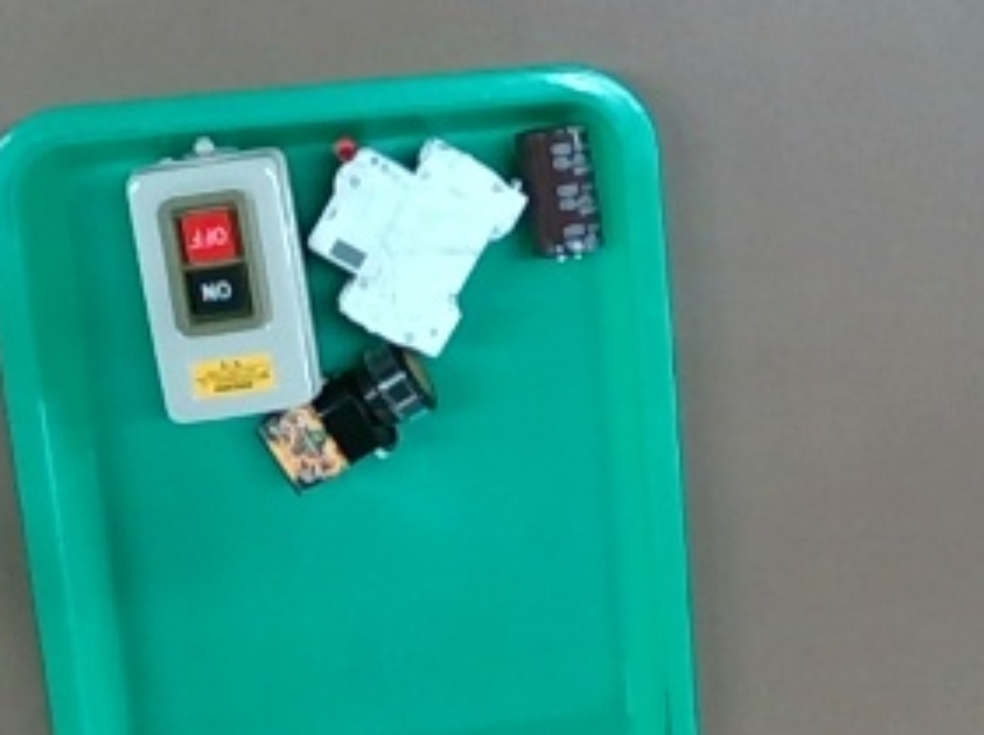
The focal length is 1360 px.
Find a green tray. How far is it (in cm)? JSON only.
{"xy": [106, 642], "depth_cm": 56.2}
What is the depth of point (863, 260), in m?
0.58
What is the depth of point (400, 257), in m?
0.53
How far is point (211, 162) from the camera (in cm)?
50.2
